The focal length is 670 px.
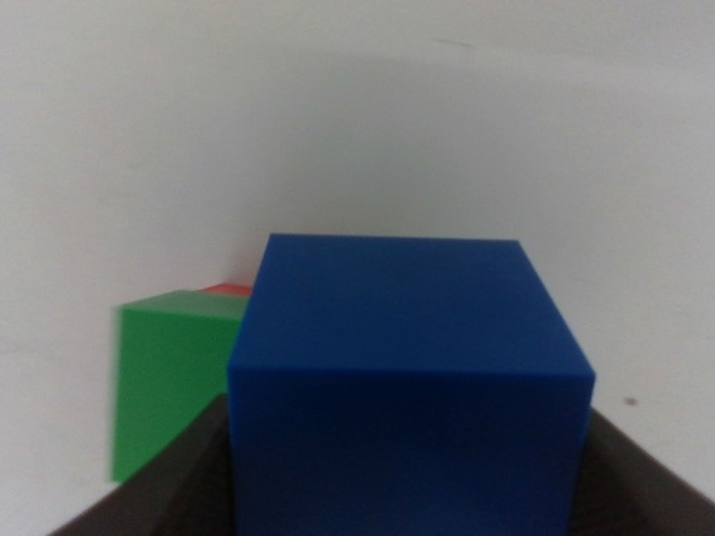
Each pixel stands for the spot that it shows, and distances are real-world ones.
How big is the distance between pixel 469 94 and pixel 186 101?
114 millimetres

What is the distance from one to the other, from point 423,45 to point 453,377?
199mm

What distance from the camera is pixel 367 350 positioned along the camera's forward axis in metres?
0.104

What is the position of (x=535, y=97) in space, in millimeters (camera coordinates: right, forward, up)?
(71, 268, 68)

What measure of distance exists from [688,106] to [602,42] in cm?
4.2

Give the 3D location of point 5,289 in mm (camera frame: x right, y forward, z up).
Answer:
(-147, 282, -9)

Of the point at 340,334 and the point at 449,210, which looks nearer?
the point at 340,334

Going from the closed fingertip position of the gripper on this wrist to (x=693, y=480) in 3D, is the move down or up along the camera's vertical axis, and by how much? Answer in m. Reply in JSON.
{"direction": "down", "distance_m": 0.055}

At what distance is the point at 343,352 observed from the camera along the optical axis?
0.103 meters

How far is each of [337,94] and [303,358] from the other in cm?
19.1

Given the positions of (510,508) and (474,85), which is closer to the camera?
(510,508)

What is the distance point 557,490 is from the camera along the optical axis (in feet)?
0.339

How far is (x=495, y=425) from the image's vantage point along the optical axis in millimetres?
102

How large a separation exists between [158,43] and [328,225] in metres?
0.100

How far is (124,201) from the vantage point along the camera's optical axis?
0.278 meters

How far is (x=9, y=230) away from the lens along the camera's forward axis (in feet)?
0.920

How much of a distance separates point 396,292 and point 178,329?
68mm

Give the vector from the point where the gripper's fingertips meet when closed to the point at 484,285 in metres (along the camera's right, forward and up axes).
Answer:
(0.018, 0.011, 0.028)

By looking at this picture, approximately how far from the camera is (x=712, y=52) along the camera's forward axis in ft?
0.860

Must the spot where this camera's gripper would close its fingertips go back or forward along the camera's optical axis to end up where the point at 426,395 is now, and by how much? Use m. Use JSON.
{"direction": "back", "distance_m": 0.018}

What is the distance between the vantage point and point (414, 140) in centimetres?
27.3

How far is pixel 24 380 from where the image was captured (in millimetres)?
285

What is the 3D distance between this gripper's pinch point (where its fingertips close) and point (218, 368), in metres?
0.065

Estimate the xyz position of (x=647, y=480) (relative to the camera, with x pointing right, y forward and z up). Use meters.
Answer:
(0.038, 0.089, -0.028)
